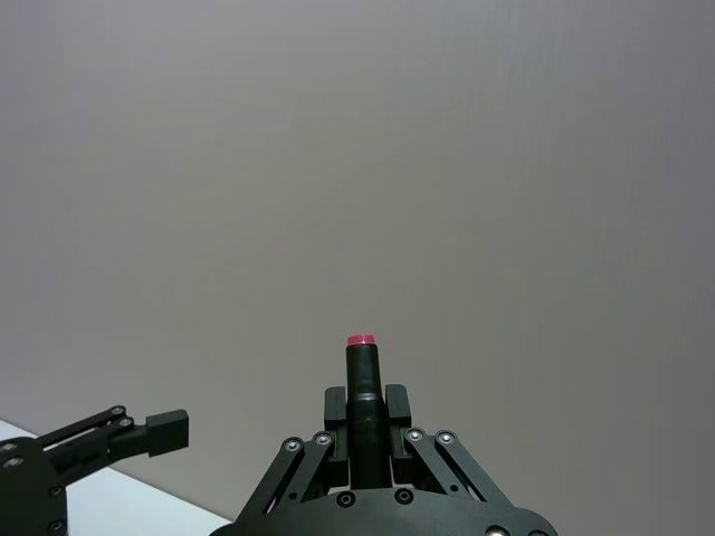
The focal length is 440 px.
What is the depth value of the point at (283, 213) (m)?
around 0.361 meters
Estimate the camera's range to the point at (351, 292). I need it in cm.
around 34.2 centimeters
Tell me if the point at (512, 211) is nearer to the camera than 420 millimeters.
yes
